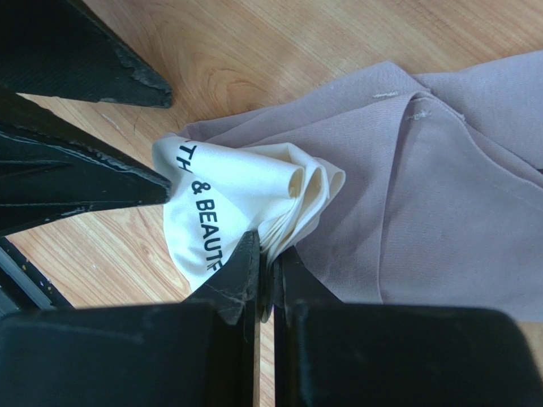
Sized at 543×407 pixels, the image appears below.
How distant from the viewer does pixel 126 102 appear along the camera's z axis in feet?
0.52

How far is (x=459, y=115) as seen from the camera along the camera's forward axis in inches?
4.49

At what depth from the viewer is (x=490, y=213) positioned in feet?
0.40

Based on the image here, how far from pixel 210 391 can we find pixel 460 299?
11.9cm

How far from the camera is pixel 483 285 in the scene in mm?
126

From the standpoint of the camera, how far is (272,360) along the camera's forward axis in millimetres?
114

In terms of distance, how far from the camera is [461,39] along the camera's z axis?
0.12m

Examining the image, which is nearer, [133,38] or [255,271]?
[255,271]

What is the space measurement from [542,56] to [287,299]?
0.337 feet

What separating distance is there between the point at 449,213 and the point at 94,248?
18.2cm

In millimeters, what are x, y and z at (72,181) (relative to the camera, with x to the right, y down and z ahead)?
(-60, -7, 110)

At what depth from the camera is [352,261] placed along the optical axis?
0.14m

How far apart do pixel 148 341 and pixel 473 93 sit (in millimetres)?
121

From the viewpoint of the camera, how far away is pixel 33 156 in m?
0.10

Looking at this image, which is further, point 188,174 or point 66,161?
point 188,174

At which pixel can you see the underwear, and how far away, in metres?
(468, 195), 0.122 metres

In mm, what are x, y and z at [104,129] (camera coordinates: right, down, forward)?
(-83, -37, 181)

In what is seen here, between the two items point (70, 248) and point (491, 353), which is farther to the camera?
point (70, 248)
